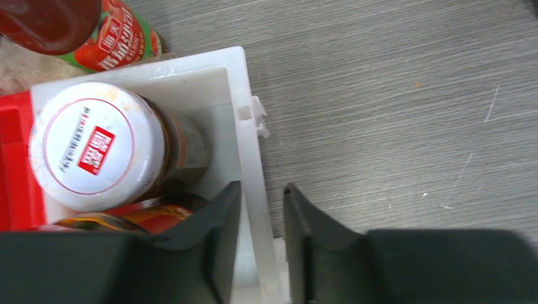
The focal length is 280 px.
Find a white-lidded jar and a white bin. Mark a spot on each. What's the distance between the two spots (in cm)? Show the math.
White-lidded jar: pixel (113, 145), depth ~ 12.3 cm
White bin: pixel (196, 83), depth ~ 15.4 cm
Offset in the image plane ~ 4.7 cm
Depth offset = 15.4 - 12.3 = 3.1 cm
Total distance = sqrt(offset in the image plane**2 + depth offset**2) = sqrt(4.7**2 + 3.1**2) = 5.6 cm
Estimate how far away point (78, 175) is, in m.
0.125
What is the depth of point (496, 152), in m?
0.197
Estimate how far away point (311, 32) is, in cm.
21.2
